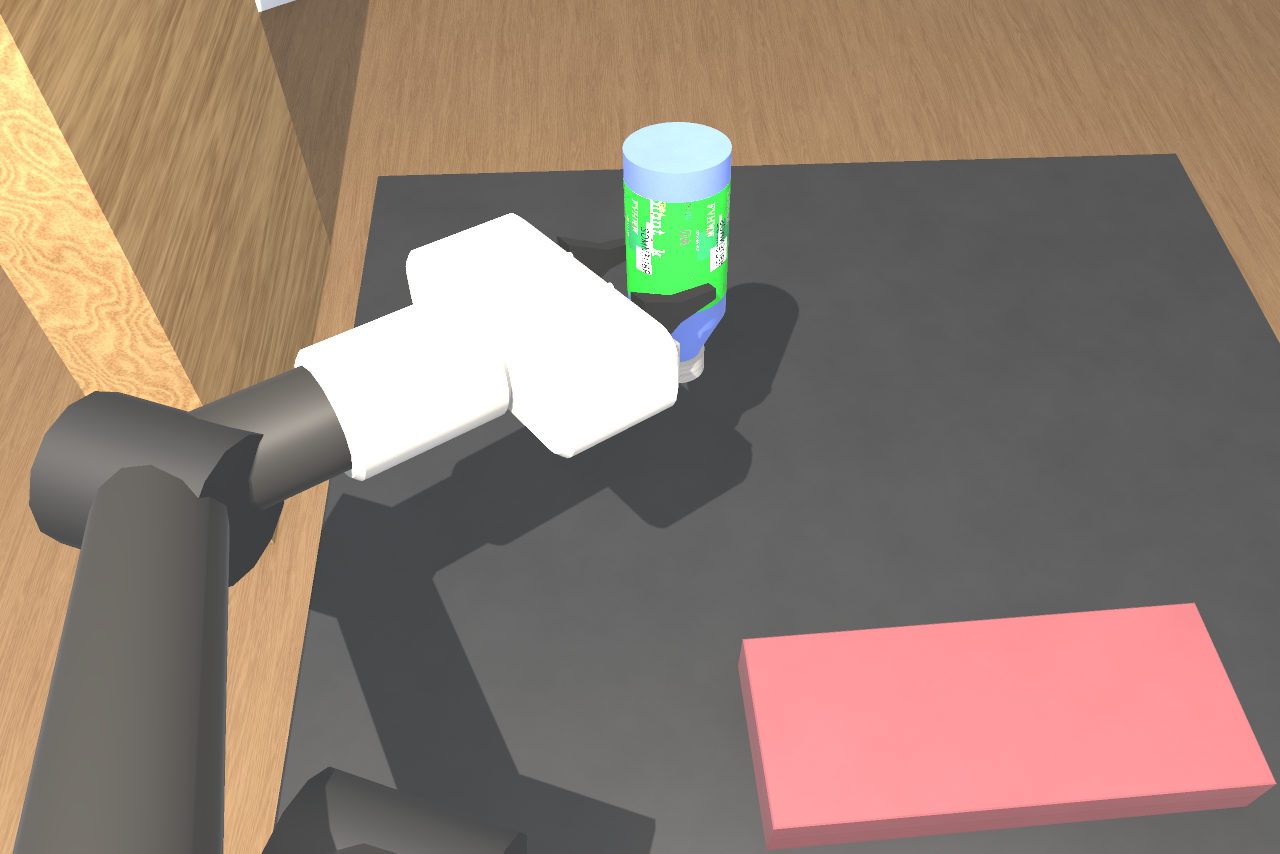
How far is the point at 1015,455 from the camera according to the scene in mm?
702

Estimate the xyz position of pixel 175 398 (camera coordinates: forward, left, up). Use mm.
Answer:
(1254, 544, 33)

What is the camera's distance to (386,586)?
0.642m

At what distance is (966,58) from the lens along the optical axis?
7.340 feet

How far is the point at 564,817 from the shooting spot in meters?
0.559

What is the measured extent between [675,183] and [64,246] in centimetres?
82.3

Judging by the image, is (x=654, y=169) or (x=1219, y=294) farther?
(x=1219, y=294)

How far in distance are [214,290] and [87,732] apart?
112.7cm

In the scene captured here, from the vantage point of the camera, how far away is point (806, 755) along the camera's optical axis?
1.781ft

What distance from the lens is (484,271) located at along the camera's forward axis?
1.661 feet

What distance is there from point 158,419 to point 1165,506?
1.914 feet

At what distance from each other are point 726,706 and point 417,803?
0.271 meters

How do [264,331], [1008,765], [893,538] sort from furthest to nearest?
[264,331], [893,538], [1008,765]

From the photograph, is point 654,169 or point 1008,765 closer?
point 654,169

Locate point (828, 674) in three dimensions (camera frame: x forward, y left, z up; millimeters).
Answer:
(569, -100, -132)

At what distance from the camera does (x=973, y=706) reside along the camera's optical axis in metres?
0.559

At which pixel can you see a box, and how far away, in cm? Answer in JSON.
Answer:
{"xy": [993, 725], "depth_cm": 55.2}

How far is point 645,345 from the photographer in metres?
0.465
